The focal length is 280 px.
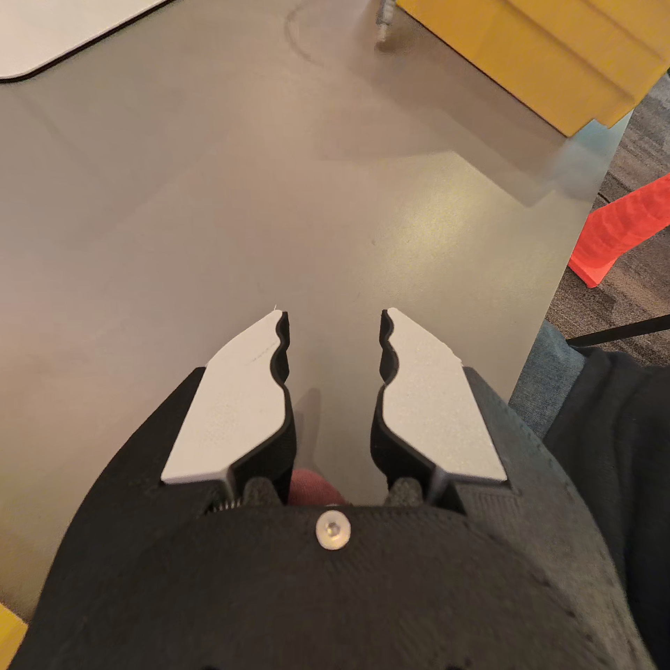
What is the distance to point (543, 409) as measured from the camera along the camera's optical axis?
0.24 metres

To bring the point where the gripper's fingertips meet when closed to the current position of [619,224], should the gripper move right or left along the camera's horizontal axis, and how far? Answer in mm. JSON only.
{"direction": "right", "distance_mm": 1072}

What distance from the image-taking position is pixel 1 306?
0.15m

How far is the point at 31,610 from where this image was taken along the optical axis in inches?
4.94

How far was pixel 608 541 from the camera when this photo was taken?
15.7cm

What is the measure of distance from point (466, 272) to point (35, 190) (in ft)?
0.99

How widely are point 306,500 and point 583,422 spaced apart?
21.2 centimetres

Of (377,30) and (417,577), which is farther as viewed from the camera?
(377,30)

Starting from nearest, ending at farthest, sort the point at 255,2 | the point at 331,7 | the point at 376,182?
the point at 376,182, the point at 255,2, the point at 331,7

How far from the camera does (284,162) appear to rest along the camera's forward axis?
0.22 m

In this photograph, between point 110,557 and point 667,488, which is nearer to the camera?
point 110,557

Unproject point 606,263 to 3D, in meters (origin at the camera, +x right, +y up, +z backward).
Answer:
(1.176, 0.310, -1.217)

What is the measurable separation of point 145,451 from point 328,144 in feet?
0.83

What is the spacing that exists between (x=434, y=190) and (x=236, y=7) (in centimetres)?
24.5

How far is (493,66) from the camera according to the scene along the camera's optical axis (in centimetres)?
29.5

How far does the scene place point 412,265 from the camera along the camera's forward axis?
0.718 feet

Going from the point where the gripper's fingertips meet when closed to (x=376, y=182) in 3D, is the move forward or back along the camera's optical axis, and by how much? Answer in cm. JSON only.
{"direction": "forward", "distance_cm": 9.1}

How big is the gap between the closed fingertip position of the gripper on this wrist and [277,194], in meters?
0.12

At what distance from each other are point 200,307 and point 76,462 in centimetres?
10.1

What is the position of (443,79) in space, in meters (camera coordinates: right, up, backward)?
(0.111, 0.262, -0.288)

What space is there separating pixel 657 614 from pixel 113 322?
325mm

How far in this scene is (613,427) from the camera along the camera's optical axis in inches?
7.63

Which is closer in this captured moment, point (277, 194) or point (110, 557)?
point (110, 557)

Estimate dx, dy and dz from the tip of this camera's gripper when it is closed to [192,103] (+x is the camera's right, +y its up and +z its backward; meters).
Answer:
(-0.111, 0.168, -0.074)

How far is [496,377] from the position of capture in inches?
8.15

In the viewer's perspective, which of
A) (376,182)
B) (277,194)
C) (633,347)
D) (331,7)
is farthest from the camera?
(633,347)

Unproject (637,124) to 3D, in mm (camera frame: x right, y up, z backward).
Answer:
(1806, 1257, -1681)
